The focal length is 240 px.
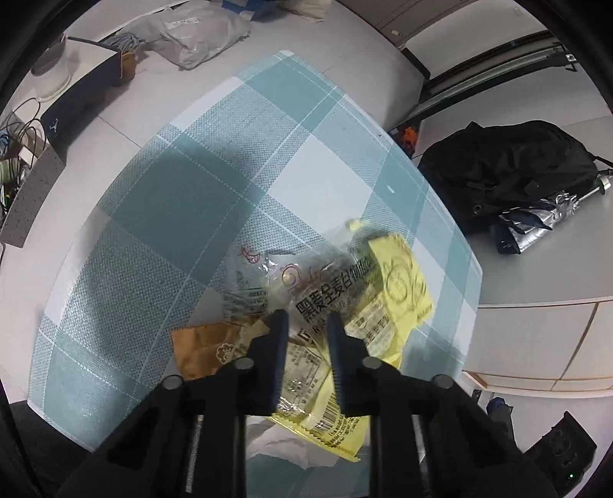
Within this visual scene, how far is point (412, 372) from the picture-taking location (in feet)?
0.61

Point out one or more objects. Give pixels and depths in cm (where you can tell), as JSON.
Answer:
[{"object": "brown wrapper", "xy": [202, 344], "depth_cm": 10.4}, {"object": "silver umbrella", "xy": [543, 218]}, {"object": "black bag", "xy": [509, 168]}, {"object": "white tissue", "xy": [279, 444], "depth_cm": 12.1}, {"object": "teal checked tablecloth", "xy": [191, 191], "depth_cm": 11.0}]

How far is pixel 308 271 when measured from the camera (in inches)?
5.58

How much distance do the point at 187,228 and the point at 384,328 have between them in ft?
0.41

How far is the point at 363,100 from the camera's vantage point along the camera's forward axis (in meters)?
0.78

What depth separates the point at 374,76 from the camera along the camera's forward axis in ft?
2.87

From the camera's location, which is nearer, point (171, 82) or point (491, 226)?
point (491, 226)

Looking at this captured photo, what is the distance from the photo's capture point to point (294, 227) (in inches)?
5.51

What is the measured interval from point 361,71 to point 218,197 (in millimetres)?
1151

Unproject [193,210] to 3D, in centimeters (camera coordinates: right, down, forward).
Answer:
(-5.8, -2.6, 11.0)

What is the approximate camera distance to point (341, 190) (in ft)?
0.53

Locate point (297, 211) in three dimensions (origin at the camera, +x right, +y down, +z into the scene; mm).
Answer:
(-5, -30, 142)

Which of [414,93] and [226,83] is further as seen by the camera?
[414,93]

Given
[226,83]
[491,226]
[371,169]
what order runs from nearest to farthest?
[226,83] → [371,169] → [491,226]

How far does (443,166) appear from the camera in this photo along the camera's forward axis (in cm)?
37.7

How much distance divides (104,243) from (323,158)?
5.76 inches

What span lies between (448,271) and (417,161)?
0.64 m

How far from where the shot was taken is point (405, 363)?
0.18 m
